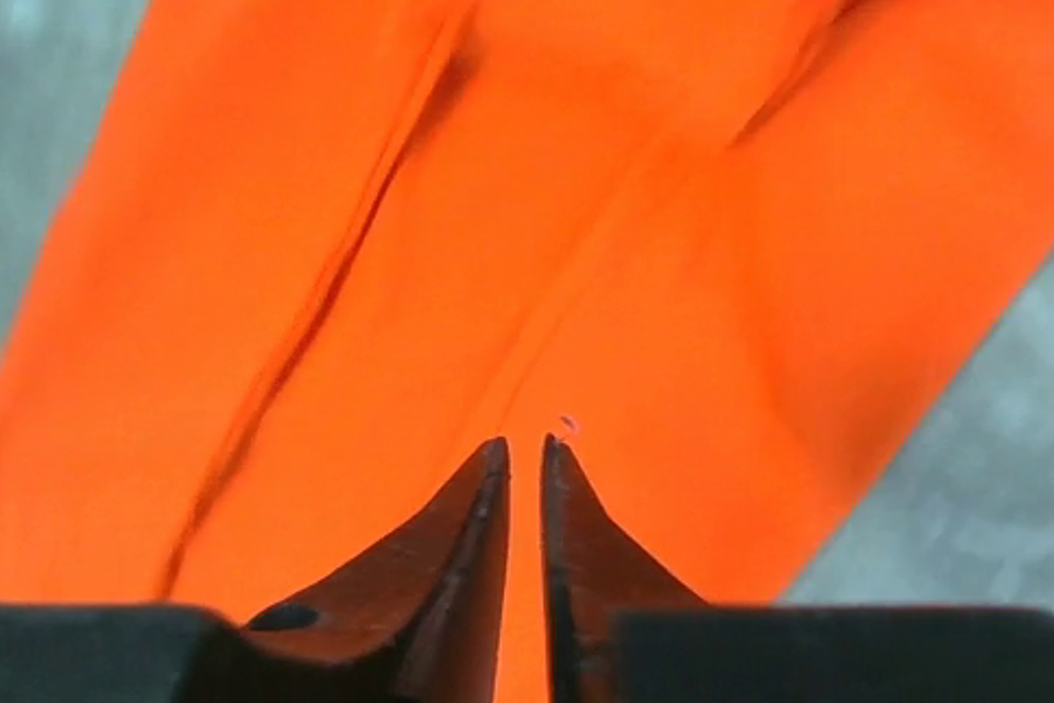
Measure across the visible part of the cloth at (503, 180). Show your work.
Physical size ≈ 24.0 cm
Endpoints: (153, 0), (931, 401)
Size in pixels = √((931 − 153)² + (401 − 0)²) = 875 px
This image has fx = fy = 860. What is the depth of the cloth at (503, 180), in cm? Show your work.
Depth = focal length × physical size / size in pixels = 860 × 24.0 / 875 = 23.6 cm
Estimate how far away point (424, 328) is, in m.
0.24
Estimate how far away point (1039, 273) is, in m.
0.22
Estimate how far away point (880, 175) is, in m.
0.22
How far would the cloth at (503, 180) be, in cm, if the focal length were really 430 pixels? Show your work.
Depth = focal length × physical size / size in pixels = 430 × 24.0 / 875 = 11.8 cm
